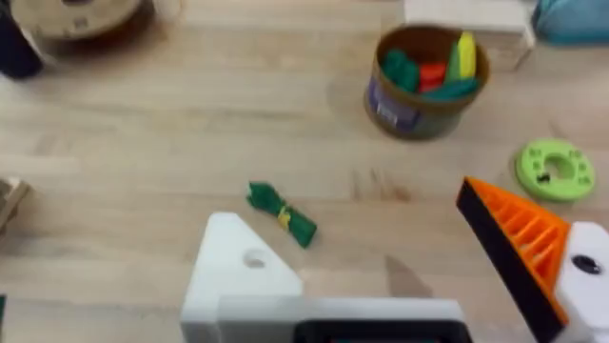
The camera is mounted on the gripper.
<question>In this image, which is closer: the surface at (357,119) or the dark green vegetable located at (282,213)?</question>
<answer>the dark green vegetable located at (282,213)</answer>
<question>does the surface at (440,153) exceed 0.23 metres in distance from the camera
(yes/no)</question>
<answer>yes</answer>
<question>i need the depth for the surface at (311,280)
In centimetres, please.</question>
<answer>39.7 centimetres</answer>
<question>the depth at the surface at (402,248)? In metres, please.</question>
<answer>0.413 metres</answer>
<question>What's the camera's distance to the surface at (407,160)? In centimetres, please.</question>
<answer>46.6 centimetres</answer>
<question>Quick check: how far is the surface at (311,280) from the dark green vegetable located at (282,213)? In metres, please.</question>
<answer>0.083 metres</answer>
